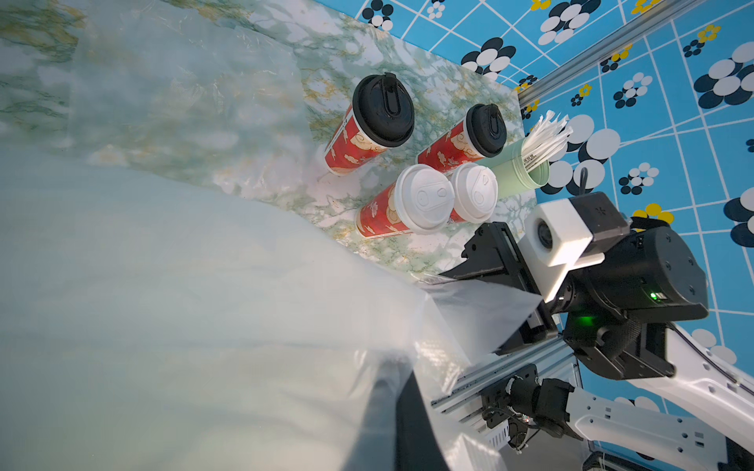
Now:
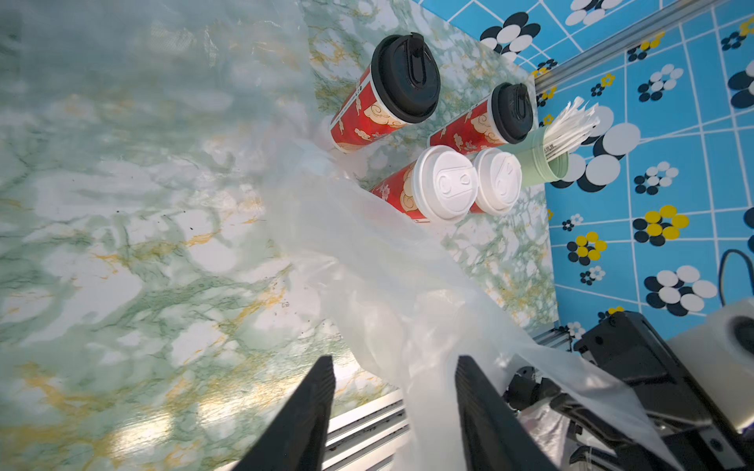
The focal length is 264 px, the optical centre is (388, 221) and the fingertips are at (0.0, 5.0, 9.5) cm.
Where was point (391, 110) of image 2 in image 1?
[372, 138]
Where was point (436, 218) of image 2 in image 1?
[418, 228]
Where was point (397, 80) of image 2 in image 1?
[374, 113]
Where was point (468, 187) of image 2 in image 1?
[444, 199]
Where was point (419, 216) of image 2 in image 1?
[404, 227]
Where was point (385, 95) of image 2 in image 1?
[365, 126]
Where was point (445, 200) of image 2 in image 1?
[424, 212]
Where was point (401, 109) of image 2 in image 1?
[381, 137]
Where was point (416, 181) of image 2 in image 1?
[397, 197]
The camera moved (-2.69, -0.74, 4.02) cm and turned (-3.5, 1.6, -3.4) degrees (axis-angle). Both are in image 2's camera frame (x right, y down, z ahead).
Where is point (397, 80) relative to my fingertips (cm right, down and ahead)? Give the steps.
In image 1: (374, 113)
Lens distortion: small
Without the rotation = (374, 113) rotated by (3.5, -1.6, 3.4) degrees = (373, 93)
Disparity in x = 373 - 397 = -24 px
Pixels from centre = 373 - 388 = -15 px
Depth = (focal length × move right - pixels from centre × move ahead) / disparity = (264 × (-2.69) - (-15) × 4.02) / (-24) = (-710.16 - (-60.3)) / (-24) = -649.86 / (-24) = 27.1 cm
Right of the camera ≈ 0.9 cm
Down from the camera ≈ -13.6 cm
Offset = (right, down, depth) - fingertips = (0.9, -13.6, 27.1) - (0.0, 5.0, 9.5) = (0.9, -18.6, 17.6) cm
Would the fingertips close on that exact spot? no
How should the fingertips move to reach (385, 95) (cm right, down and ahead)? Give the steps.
In image 1: (365, 126)
Lens distortion: small
Without the rotation = (365, 126) rotated by (3.5, -1.6, 3.4) degrees = (363, 106)
Disparity in x = 363 - 385 = -22 px
Pixels from centre = 363 - 388 = -25 px
Depth = (focal length × move right - pixels from centre × move ahead) / disparity = (264 × (-2.69) - (-25) × 4.02) / (-22) = (-710.16 - (-100.5)) / (-22) = -609.66 / (-22) = 27.7 cm
Right of the camera ≈ -0.4 cm
Down from the camera ≈ -12.4 cm
Offset = (right, down, depth) - fingertips = (-0.4, -12.4, 27.7) - (0.0, 5.0, 9.5) = (-0.4, -17.4, 18.2) cm
Would the fingertips close on that exact spot? no
